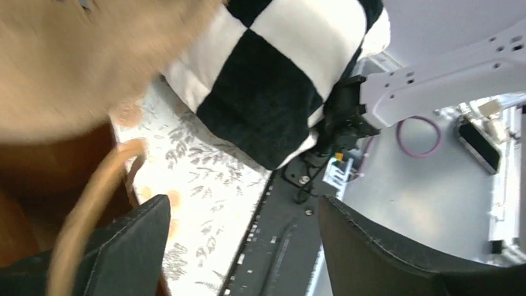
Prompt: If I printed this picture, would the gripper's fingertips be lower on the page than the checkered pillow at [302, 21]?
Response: Yes.

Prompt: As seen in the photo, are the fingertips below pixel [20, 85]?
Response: Yes.

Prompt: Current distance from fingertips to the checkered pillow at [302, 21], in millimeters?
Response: 351 millimeters.

